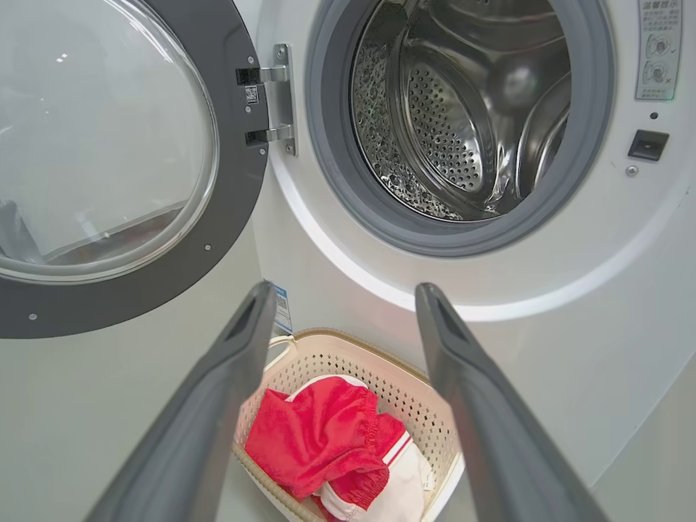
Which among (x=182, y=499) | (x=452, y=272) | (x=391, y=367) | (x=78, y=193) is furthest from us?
(x=391, y=367)

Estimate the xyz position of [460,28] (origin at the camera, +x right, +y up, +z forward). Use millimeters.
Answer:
(197, 410, 659)

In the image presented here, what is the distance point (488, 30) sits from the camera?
627mm

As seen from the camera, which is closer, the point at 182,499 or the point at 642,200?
the point at 182,499

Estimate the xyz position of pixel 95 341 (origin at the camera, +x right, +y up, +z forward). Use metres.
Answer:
(-0.535, -0.168, 0.705)

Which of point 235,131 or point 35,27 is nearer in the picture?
point 35,27

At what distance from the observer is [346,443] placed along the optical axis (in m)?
0.379

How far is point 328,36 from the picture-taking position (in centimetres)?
40.8

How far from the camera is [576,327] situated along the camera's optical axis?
1.132 ft

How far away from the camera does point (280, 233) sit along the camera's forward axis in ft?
1.849

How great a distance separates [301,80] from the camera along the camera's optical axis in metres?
0.452

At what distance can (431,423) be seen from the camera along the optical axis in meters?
0.473

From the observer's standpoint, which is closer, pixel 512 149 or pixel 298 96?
pixel 298 96

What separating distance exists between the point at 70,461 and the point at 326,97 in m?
0.644

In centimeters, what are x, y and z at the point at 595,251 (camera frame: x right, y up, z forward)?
(22.2, 0.8, 32.8)

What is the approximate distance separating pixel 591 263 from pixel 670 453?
44.3cm

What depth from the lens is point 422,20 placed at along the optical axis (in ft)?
2.319

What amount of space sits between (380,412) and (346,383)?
0.274 feet

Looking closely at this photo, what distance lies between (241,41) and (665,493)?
0.805 meters

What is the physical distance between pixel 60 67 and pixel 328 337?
0.424m

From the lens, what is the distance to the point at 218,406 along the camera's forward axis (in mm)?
66

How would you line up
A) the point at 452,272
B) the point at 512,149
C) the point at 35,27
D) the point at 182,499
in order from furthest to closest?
1. the point at 512,149
2. the point at 452,272
3. the point at 35,27
4. the point at 182,499

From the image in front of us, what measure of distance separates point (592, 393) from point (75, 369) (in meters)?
0.835
